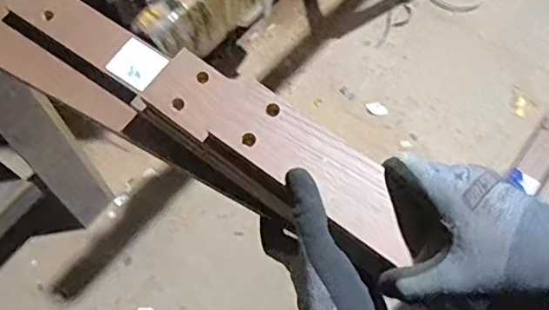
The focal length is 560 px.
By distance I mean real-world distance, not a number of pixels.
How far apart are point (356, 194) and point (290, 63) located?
4.936 ft

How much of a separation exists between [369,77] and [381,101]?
3.63 inches

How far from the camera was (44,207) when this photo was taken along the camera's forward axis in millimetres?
1499

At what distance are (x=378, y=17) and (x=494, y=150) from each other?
2.010 ft

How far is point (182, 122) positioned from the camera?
18.35 inches

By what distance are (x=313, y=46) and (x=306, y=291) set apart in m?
1.596

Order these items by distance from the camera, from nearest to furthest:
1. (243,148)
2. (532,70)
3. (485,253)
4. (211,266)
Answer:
(485,253) → (243,148) → (211,266) → (532,70)

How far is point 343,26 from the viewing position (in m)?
1.944

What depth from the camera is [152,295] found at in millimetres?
1543

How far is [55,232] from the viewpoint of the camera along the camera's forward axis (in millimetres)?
1587

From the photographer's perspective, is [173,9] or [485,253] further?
[173,9]

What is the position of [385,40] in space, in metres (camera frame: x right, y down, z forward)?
(0.396, -0.407, 1.932)

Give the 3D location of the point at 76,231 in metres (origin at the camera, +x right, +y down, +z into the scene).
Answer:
(-0.545, 0.207, 1.585)

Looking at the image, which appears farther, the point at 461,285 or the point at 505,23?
the point at 505,23

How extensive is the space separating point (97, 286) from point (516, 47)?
5.255ft

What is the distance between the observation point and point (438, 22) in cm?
199.8

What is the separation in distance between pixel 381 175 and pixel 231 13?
1.692 feet

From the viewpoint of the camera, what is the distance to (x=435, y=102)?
1.835 meters

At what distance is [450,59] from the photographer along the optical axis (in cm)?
191.6

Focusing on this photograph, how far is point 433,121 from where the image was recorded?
5.907 feet

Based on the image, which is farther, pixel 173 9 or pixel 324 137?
pixel 173 9

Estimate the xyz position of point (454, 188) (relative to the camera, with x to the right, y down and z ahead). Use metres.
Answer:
(0.126, 0.023, 0.384)

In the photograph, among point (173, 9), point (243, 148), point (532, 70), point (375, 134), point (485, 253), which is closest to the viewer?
point (485, 253)
